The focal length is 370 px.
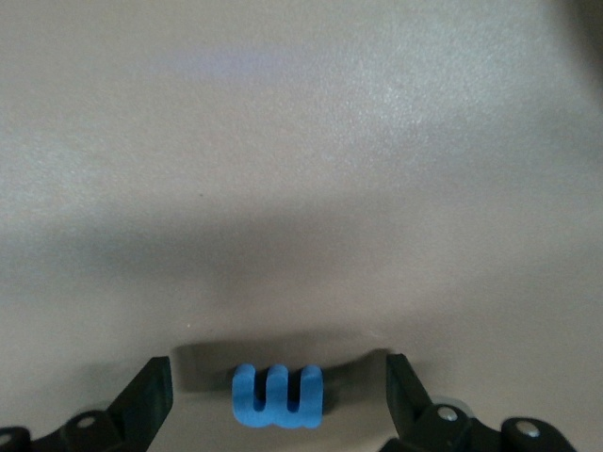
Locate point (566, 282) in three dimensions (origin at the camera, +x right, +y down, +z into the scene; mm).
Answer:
(105, 22, 144)

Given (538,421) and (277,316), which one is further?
(277,316)

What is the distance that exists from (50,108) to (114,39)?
0.035 metres

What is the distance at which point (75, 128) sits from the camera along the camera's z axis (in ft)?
0.445

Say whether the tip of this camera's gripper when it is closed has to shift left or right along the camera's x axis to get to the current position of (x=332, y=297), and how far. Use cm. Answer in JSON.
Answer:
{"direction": "right", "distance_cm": 2.2}

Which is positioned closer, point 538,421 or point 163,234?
point 538,421

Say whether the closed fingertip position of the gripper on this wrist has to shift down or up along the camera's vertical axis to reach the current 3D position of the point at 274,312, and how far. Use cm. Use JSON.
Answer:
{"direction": "up", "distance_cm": 2.6}

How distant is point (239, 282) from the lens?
0.474 feet

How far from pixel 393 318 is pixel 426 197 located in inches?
1.97

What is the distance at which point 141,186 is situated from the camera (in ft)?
0.455

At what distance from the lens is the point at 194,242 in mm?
142

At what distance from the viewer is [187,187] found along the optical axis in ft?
0.455

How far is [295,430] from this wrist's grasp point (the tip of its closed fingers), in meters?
0.030

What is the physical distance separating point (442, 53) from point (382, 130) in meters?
0.035

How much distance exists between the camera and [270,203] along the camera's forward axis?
14.0 centimetres

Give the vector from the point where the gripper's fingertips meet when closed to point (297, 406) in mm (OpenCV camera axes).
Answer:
(8, 13, -16)

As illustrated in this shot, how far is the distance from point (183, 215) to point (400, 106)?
9.2cm

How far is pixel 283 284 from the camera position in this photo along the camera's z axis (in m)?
0.145

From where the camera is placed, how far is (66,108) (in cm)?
13.4

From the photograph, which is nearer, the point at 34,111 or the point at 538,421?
the point at 538,421

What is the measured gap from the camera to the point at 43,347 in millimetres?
149

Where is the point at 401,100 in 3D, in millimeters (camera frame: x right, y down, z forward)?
(36, -47, 134)

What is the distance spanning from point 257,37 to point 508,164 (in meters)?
0.104

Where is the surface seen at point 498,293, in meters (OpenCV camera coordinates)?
(0.078, 0.026, 0.145)
